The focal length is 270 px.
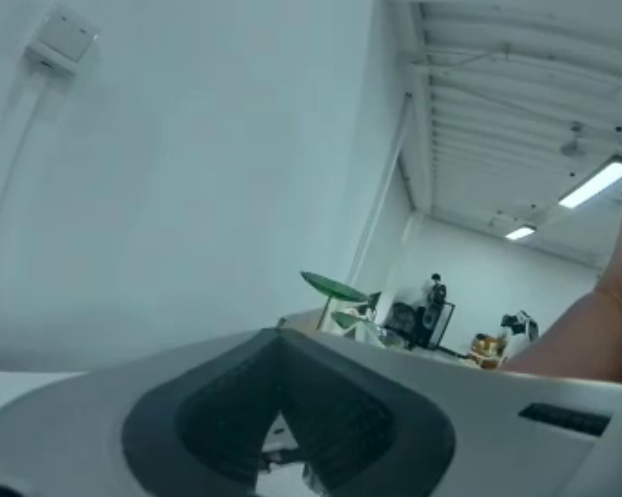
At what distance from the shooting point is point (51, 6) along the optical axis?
186mm

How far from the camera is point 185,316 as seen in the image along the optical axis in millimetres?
711

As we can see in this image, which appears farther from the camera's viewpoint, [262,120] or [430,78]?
[430,78]

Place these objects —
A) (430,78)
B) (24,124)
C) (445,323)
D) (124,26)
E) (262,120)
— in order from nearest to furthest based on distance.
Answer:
(24,124) → (124,26) → (262,120) → (430,78) → (445,323)

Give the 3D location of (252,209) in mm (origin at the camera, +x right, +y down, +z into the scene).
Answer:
(-172, -114, 796)

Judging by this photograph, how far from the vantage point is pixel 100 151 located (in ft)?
1.200

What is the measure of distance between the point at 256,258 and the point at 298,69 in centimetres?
63.0

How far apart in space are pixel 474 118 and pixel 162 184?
2790 mm

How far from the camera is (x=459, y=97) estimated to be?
203.4 centimetres

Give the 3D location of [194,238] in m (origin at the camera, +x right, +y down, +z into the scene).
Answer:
(-0.285, -0.018, 0.640)

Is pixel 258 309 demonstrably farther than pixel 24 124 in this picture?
Yes

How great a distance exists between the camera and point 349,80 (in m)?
1.032

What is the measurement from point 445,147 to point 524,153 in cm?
92.1

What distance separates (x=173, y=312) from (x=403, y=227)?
197.85 inches

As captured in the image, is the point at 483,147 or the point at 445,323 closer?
the point at 483,147

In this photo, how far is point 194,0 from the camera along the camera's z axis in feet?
1.217

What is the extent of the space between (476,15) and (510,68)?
0.514 meters

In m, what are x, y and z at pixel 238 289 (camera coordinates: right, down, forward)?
(-0.233, 0.138, 0.881)

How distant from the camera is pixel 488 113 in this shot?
2094mm

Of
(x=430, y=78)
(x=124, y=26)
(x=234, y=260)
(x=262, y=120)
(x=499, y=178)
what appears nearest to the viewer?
(x=124, y=26)

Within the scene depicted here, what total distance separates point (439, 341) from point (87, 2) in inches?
248.60

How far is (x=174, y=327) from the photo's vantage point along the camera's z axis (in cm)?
68.7

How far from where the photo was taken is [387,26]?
1.205 metres
